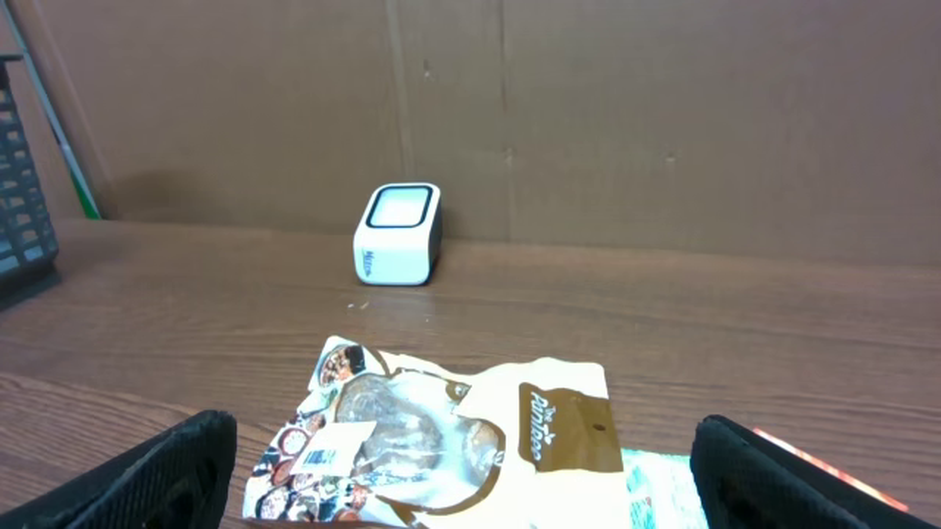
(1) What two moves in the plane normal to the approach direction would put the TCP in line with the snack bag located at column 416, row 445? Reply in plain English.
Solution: Lining the jaws up with the snack bag located at column 416, row 445 requires a translation of 0.033 meters to the left and 0.163 meters down.
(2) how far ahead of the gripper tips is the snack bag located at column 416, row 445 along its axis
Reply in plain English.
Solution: Along the tool axis, the snack bag located at column 416, row 445 sits beyond the tool tip by 0.158 meters.
